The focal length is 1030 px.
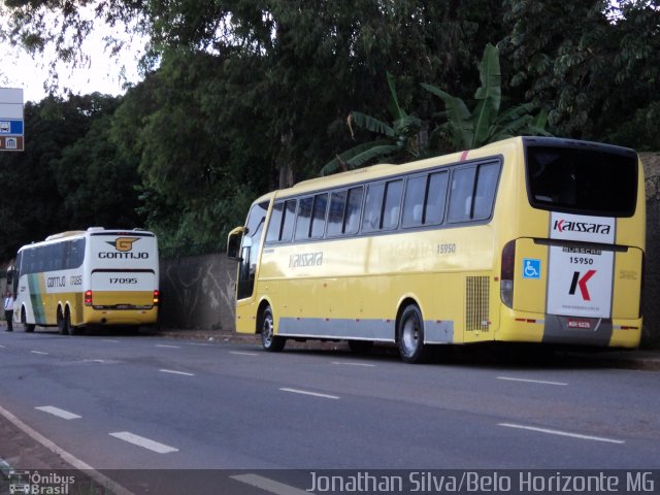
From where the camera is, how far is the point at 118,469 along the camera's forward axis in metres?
7.87

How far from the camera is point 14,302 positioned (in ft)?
146

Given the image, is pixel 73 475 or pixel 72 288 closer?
pixel 73 475

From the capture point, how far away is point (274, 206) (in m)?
22.7

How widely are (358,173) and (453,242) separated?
3.78m

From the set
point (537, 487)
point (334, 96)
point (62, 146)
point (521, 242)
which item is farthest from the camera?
point (62, 146)

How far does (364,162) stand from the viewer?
25.4 m

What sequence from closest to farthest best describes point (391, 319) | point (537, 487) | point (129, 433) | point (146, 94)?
point (537, 487) → point (129, 433) → point (391, 319) → point (146, 94)

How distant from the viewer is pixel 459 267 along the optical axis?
16.2 m

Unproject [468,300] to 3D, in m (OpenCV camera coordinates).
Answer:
(2.14, 0.82, 15.93)

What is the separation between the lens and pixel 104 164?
5712 cm

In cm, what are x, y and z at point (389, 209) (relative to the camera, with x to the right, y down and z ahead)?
(106, -67, 1836)

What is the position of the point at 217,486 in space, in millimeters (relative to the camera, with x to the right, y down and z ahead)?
(-793, 1676, 7234)

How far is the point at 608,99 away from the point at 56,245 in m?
23.1

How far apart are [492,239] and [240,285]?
9747 millimetres

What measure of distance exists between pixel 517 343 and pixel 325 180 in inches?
247

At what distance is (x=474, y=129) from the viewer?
2298 centimetres

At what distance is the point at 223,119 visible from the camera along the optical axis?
26.5m

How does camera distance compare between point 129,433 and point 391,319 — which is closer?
point 129,433

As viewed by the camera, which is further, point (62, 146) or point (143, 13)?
point (62, 146)

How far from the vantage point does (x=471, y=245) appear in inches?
628

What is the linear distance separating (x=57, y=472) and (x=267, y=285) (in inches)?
601

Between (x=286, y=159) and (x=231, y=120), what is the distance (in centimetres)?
194
